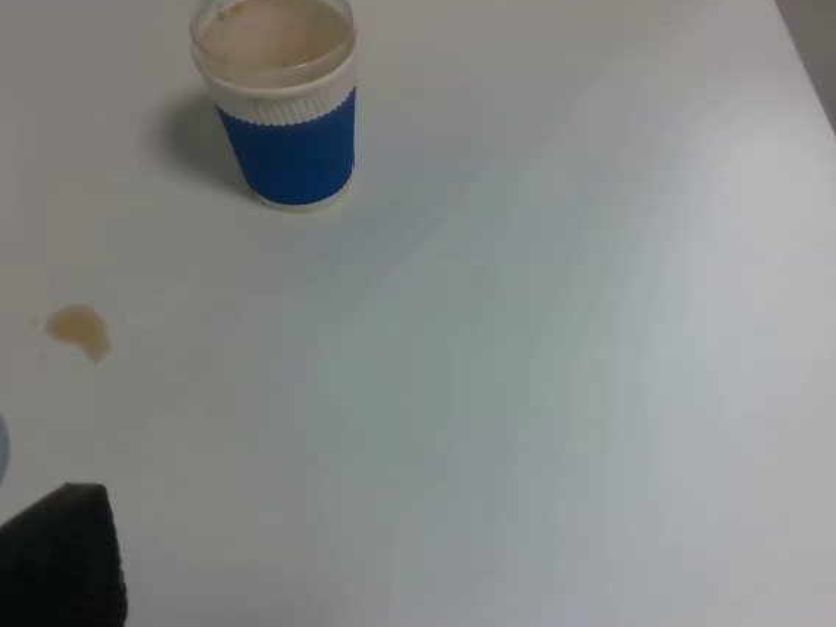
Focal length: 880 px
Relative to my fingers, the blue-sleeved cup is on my left.
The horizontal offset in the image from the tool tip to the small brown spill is 0.182m to the left.
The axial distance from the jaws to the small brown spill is 0.284m.
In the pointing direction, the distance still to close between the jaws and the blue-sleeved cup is 0.361m.
